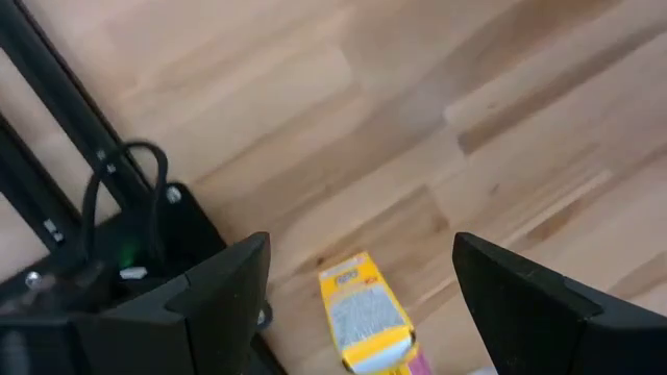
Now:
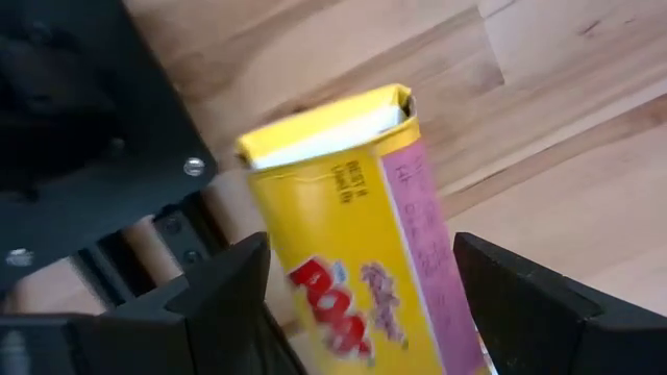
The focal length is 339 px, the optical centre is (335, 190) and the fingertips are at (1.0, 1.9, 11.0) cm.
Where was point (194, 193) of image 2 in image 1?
[256, 333]
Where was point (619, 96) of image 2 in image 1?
[517, 226]
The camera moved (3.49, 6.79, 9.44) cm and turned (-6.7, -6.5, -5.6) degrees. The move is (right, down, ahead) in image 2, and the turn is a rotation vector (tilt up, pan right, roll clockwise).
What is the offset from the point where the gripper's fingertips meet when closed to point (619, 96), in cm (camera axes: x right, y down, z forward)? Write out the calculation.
In image 1: (517, 226)
Lens distortion: small
Without the rotation = (517, 226) rotated by (6.7, 6.5, 5.6) degrees = (565, 208)
Disparity in y = 208 - 96 = 112 px
Pixels from centre = 208 - 190 = 18 px
Depth = (focal length * move down - pixels from centre * move ahead) / disparity = (339 * 6.79 - 18 * 9.44) / 112 = (2301.81 - 169.92) / 112 = 2131.89 / 112 = 19.0 cm
Right of the camera: about 16.2 cm
Down from the camera: about -5.4 cm
From the fingertips = (right, down, depth) - fingertips = (16.2, -5.4, 19.0) - (1.0, 1.9, 11.0) = (15.2, -7.3, 8.0) cm
Would the fingertips close on that exact spot? no
